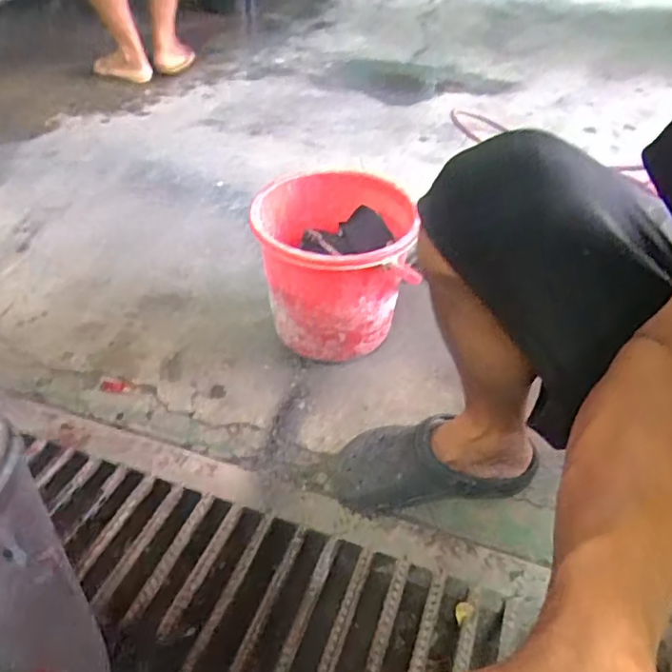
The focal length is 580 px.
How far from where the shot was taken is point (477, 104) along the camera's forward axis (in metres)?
1.958

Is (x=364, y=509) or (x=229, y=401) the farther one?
(x=229, y=401)

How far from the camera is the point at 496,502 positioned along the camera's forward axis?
0.772 metres

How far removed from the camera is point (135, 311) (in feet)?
3.430

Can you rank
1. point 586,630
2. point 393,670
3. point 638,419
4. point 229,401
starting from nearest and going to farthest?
point 586,630, point 638,419, point 393,670, point 229,401

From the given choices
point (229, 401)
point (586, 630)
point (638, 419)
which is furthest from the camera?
point (229, 401)

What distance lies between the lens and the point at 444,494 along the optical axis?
2.513 ft

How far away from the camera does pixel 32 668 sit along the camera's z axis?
13.5 cm

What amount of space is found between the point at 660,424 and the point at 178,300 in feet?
3.010

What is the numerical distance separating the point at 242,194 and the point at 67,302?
0.504 meters

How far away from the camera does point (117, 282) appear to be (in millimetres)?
1127

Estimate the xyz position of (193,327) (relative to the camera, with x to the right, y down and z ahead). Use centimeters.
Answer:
(-25.0, -1.4, 101.9)

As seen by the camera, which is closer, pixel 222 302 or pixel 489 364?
pixel 489 364

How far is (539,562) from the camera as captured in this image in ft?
2.384

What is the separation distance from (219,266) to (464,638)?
2.597 feet

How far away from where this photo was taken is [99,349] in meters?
0.985

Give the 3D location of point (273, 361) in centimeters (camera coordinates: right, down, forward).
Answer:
(-10.4, 4.2, 96.3)

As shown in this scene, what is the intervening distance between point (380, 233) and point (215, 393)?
40.3 centimetres

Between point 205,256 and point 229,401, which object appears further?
point 205,256

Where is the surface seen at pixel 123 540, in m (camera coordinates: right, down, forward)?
(-0.278, 0.267, 0.758)

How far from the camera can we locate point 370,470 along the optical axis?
0.752m

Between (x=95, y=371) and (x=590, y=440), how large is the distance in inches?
33.07

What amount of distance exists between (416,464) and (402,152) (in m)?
1.129
